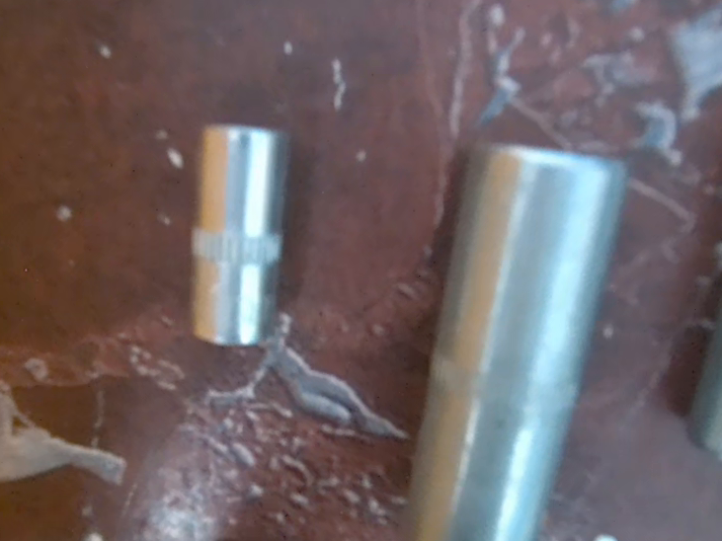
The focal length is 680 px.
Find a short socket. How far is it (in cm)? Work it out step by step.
Pixel: (244, 157)
Opposite edges: (192, 232), (281, 239)
Apparent span = √((281 − 192)² + (239 − 232)²) = 89 px
Actual span ≈ 1.1 cm
Depth = focal length × actual span / apparent span = 680 × 1.1 / 89 = 8.4 cm
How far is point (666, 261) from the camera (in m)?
0.086
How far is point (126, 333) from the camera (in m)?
0.096
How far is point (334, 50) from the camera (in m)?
0.084
